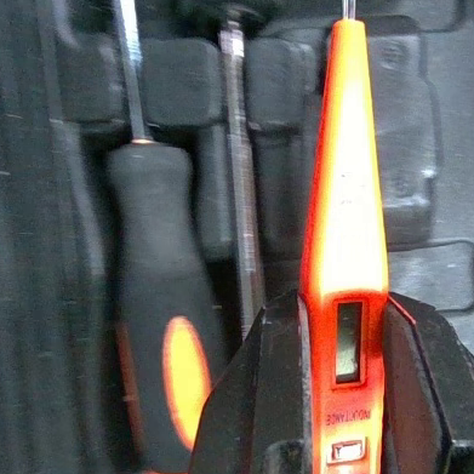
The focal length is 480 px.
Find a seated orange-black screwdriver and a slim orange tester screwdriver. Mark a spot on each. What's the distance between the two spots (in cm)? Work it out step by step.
Seated orange-black screwdriver: at (165, 343), depth ≈ 10.5 cm
Slim orange tester screwdriver: at (343, 306), depth ≈ 8.9 cm
Gap across the image ≈ 3.9 cm
Depth gap = 10.5 - 8.9 = 1.6 cm
Distance = √(gap across the image² + depth gap²) = √(3.9² + 1.6²) = 4.2 cm
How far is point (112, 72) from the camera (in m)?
0.105
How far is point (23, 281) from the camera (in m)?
0.101
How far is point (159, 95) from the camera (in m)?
0.106
